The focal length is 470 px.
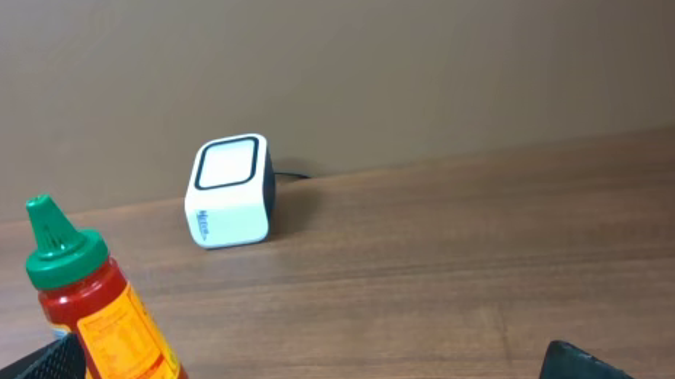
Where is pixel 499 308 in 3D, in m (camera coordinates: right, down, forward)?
(0.121, 0.089, 0.359)

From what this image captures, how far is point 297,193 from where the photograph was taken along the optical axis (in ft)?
1.985

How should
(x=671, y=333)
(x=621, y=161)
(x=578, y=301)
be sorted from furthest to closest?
(x=621, y=161) → (x=578, y=301) → (x=671, y=333)

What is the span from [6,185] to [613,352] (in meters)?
0.783

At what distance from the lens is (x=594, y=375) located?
80 mm

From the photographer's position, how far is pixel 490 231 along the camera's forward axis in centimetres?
45.3

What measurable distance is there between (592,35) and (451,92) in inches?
6.37

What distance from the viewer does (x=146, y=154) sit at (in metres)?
0.647

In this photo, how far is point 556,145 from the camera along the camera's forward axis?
0.593 m

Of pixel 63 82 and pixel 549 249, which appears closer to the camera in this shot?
pixel 549 249

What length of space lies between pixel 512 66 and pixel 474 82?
45 mm

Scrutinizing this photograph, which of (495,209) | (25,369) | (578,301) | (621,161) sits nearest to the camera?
(25,369)

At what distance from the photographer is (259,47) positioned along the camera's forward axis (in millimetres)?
569

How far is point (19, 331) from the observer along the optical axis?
445mm

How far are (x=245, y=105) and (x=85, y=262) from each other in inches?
15.87

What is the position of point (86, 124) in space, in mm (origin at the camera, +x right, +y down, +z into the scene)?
(-345, -90, 630)

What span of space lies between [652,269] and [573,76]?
276 mm

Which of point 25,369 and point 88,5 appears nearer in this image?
point 25,369

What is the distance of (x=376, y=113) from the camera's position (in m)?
0.599

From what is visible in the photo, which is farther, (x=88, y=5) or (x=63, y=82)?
(x=63, y=82)

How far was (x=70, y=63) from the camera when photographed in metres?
0.592

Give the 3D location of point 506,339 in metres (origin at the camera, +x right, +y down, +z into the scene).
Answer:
(0.117, 0.104, 0.332)

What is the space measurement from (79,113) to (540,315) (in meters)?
0.602
